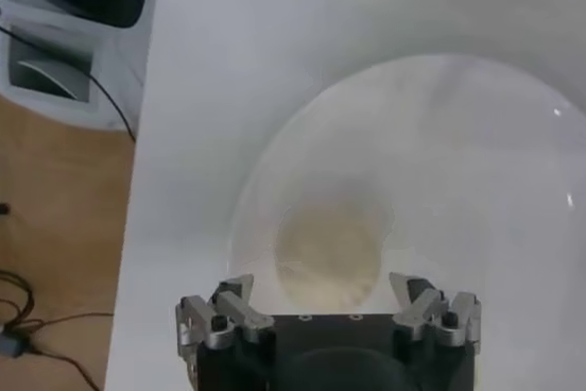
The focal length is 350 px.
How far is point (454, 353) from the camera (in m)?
0.14
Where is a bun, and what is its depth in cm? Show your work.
Location: (328, 250)
Endpoints: (275, 258), (381, 258)
Size in the image = 381 - 275 = 106 px
Actual size ≈ 8.1 cm
Depth = focal length * actual size / size in the image = 350 * 8.1 / 106 = 26.7 cm
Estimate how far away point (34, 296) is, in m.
1.01
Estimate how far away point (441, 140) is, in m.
0.27
